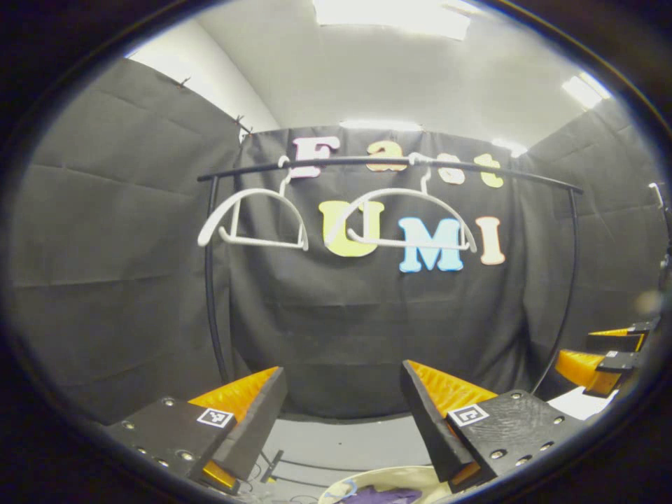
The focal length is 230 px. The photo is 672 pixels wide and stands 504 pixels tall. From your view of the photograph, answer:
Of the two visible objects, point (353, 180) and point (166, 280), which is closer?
point (166, 280)

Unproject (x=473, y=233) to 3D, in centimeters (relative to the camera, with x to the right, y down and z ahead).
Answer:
(69.6, -10.9, 97.9)

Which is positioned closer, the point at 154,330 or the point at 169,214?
the point at 154,330

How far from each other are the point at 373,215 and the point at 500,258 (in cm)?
71.8

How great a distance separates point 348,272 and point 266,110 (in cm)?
242.3

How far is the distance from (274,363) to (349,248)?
0.805 m

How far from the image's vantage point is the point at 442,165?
38.5 centimetres

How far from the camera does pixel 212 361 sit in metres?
0.894

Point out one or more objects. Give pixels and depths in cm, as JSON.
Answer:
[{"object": "black rail", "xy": [363, 161], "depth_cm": 40.9}]

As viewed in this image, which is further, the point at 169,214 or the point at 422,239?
the point at 422,239

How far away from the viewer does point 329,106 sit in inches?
89.56

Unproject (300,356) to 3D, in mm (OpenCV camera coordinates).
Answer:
(-182, 610, 1027)

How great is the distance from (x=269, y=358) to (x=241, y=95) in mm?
2515

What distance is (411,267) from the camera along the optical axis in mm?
1001

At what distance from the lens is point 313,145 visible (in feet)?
3.874

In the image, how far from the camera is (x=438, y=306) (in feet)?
3.090

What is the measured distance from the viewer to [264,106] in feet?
6.565

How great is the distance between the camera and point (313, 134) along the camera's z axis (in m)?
1.209
